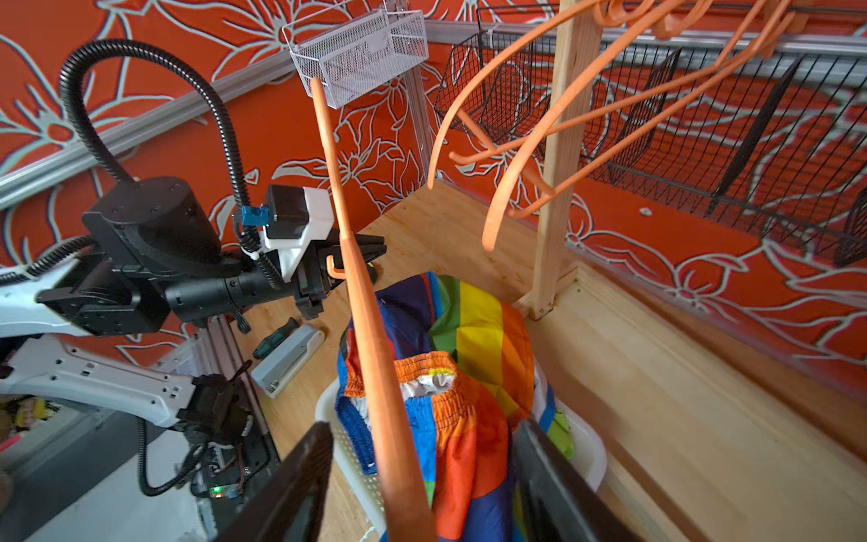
If the end effector travels 15 cm straight along where it's pointed, does it stop short of the rainbow shorts @ (478, 357)? (yes/no)
=> yes
How much do the fingers need to go left or right to get in line with the rainbow shorts @ (478, 357) in centimetres?
=> right: 7.5
